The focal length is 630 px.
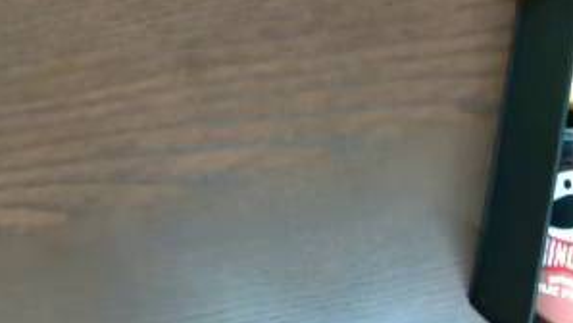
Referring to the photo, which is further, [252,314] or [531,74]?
[252,314]

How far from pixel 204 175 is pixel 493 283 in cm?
17.2

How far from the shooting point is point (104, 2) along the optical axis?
36.6 centimetres

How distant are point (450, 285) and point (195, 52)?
203 millimetres

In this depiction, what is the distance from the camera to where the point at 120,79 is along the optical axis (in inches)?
14.47

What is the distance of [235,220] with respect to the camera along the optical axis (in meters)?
0.370

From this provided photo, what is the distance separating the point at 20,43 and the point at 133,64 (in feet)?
0.230

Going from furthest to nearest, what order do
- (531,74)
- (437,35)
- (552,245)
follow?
1. (437,35)
2. (531,74)
3. (552,245)

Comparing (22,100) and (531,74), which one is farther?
(22,100)

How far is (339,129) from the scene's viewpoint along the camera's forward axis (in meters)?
0.367

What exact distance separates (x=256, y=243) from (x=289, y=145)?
0.061 m

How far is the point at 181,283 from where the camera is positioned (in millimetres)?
372

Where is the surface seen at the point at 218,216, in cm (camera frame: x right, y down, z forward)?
(-4.1, 3.2, 37.0)

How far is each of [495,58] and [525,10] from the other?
0.102 feet

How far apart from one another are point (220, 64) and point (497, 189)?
174 millimetres

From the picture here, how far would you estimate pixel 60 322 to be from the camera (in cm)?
37.5

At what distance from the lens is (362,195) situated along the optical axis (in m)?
0.368

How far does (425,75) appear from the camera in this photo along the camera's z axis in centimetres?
36.4

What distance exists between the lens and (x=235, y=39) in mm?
365

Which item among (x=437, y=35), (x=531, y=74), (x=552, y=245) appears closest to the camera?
(x=552, y=245)

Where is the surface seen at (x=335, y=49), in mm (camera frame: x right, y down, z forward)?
(28, -66, 365)

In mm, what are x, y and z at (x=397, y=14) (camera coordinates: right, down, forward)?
(64, -86, 363)

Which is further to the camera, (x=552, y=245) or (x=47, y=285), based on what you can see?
(x=47, y=285)
